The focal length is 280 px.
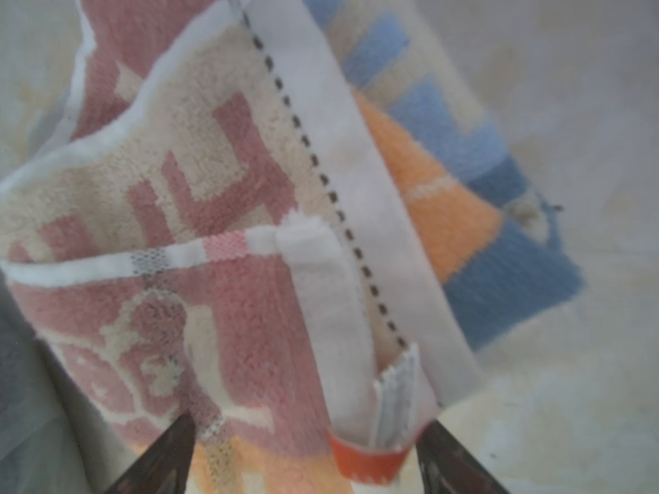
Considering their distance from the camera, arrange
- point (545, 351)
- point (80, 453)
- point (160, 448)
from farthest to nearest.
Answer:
point (80, 453) → point (545, 351) → point (160, 448)

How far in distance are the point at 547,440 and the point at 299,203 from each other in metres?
0.12

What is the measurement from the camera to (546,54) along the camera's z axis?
0.07 m

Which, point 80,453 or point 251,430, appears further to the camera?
point 80,453

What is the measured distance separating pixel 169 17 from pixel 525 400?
154 millimetres

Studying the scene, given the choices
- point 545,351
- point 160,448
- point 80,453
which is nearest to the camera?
point 160,448

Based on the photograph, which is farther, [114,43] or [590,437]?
[590,437]

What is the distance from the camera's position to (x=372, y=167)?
0.07m

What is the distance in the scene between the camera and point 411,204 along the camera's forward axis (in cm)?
7.8

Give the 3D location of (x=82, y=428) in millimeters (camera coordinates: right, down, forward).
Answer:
(-141, 96, 141)

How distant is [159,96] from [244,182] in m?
0.03

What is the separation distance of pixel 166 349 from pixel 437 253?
9.0 centimetres

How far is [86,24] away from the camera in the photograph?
0.07 m

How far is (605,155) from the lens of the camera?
3.10 inches

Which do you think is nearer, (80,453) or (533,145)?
(533,145)

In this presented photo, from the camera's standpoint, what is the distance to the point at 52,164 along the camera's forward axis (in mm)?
72

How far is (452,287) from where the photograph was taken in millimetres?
94

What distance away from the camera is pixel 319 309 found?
76 mm

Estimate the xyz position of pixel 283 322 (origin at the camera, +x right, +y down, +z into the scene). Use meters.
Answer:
(-0.013, 0.020, 0.077)

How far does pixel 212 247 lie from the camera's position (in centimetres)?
7.5

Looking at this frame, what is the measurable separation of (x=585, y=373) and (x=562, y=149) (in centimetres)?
6.7

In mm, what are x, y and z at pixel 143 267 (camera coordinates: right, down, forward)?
(-55, 6, 77)

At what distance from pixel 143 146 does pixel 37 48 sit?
6.9 centimetres
